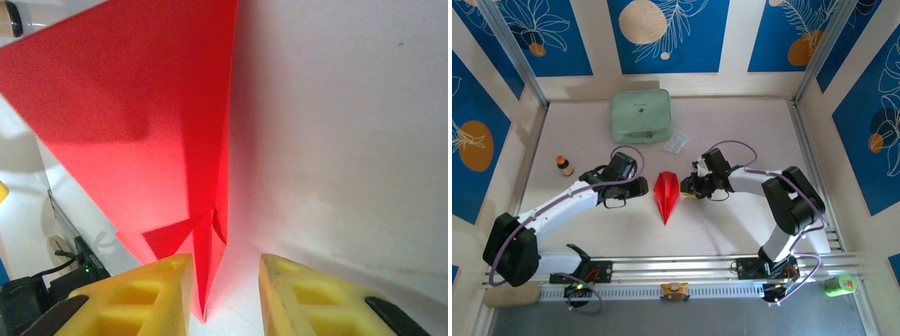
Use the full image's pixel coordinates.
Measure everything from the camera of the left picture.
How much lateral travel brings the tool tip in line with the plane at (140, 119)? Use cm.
left: 3.3 cm
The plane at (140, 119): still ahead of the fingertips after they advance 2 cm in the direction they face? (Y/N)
Y
